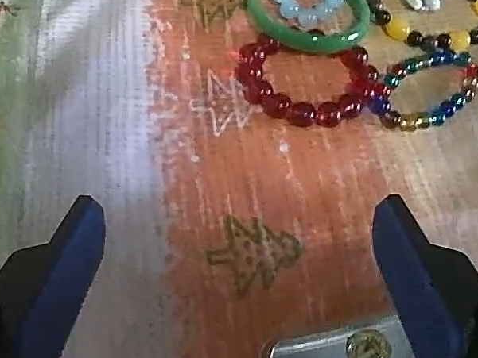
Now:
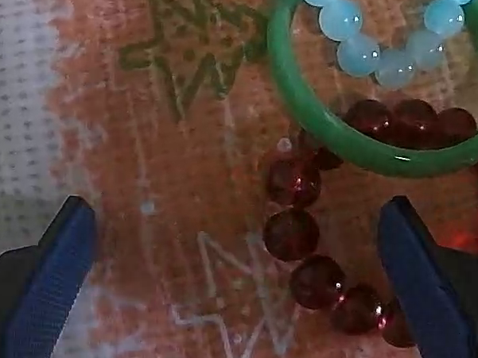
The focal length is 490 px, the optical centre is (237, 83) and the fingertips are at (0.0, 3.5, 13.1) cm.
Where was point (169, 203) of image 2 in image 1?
[196, 56]
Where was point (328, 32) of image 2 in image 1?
out of view
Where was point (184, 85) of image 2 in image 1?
[209, 14]
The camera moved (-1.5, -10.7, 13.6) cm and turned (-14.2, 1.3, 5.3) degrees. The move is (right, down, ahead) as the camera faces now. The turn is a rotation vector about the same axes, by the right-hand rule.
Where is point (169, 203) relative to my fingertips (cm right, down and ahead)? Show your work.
In image 1: (196, 56)
Lens distortion: small
With the camera's turn undone = (196, 56) rotated by (14.2, -1.3, -5.3) degrees = (174, -65)
Disparity in y = -65 − 203 = -268 px
Pixels from centre = -65 − 83 = -148 px
Depth = (focal length × move down − pixels from centre × move ahead) / disparity = (490 × (-10.7) − (-148) × 13.6) / (-268) = (-5243 − (-2012.8)) / (-268) = -3230.2 / (-268) = 12.1 cm
Right of the camera = (x − centre x) × depth / focal length = (169 − 237) × 12.1 / 490 = -1.7 cm
Down from the camera = (y − centre y) × depth / focal length = (203 − 83) × 12.1 / 490 = 3.0 cm
From the fingertips = (right, down, depth) − fingertips = (-1.7, 3.0, 12.1) − (0.0, 3.5, 13.1) = (-1.7, -0.5, -1.0) cm
Between the fingers? yes
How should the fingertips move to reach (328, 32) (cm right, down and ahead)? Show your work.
In image 1: out of view, so can't triangulate
Depth by eye ≈ 12.6 cm
Right of the camera = (x − centre x) × depth / focal length = (328 − 237) × 12.6 / 490 = 2.3 cm
Down from the camera = (y − centre y) × depth / focal length = (32 − 83) × 12.6 / 490 = -1.3 cm
From the fingertips = (right, down, depth) − fingertips = (2.3, -1.3, 12.6) − (0.0, 3.5, 13.1) = (2.3, -4.8, -0.5) cm
Between the fingers? no
